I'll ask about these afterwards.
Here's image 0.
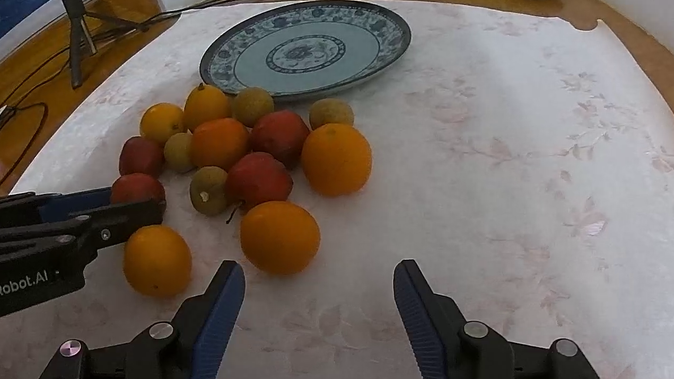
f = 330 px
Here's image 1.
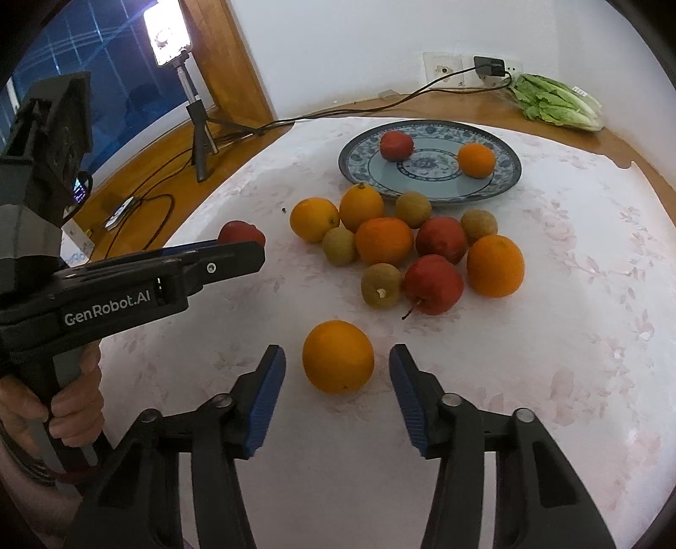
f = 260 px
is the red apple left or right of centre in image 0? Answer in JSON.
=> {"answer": "left"}
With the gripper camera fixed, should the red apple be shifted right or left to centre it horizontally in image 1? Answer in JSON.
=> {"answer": "right"}
